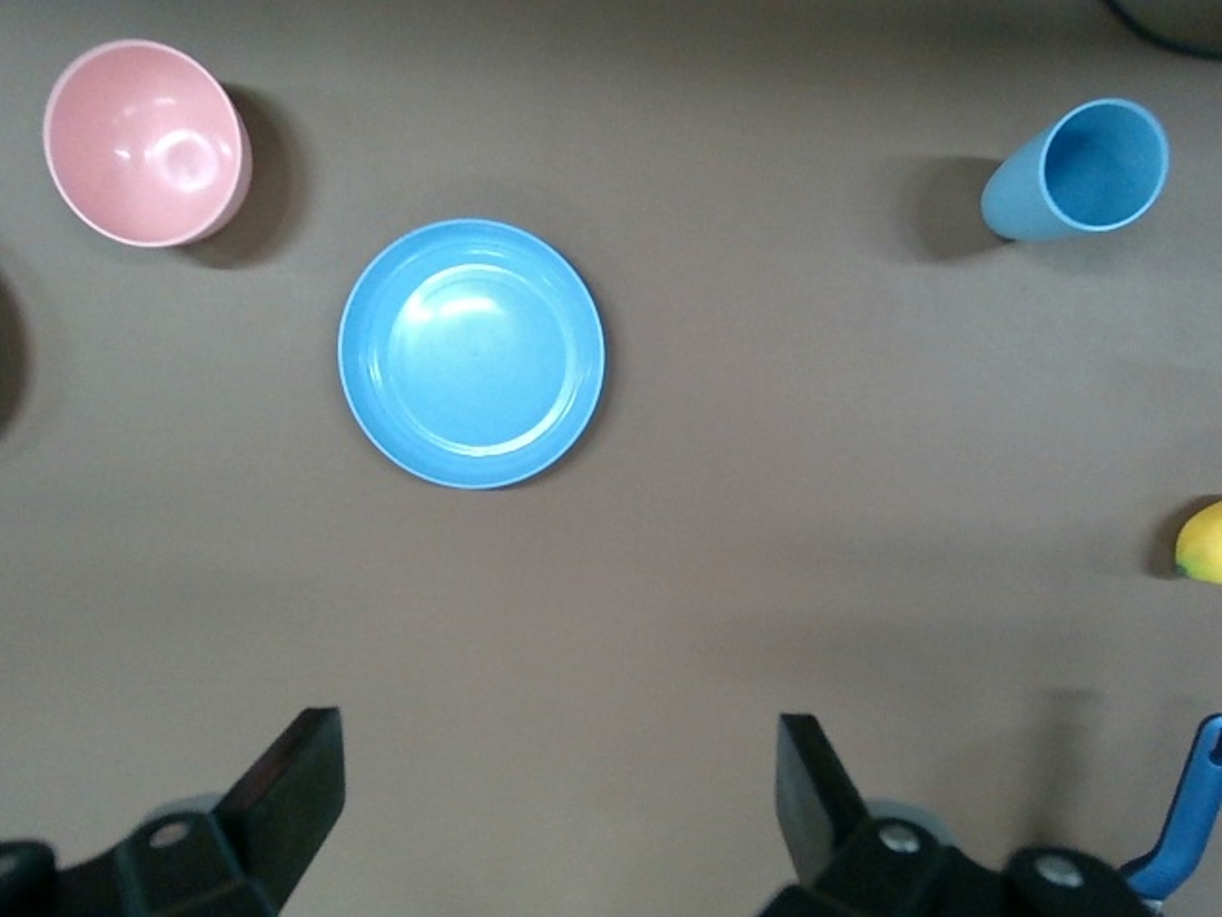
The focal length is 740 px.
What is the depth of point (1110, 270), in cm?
55.9
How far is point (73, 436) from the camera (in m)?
0.58
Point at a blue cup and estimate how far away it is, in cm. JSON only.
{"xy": [1083, 176], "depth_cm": 51.7}
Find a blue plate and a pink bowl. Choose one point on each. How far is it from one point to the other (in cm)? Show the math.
Blue plate: at (472, 358), depth ≈ 56.5 cm
Pink bowl: at (146, 144), depth ≈ 54.0 cm
Offset across the image ≈ 28.3 cm
Depth offset = 56.5 - 54.0 = 2.5 cm
Straight-line distance = sqrt(offset across the image^2 + depth offset^2) = sqrt(28.3^2 + 2.5^2) = 28.4 cm
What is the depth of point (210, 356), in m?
0.57
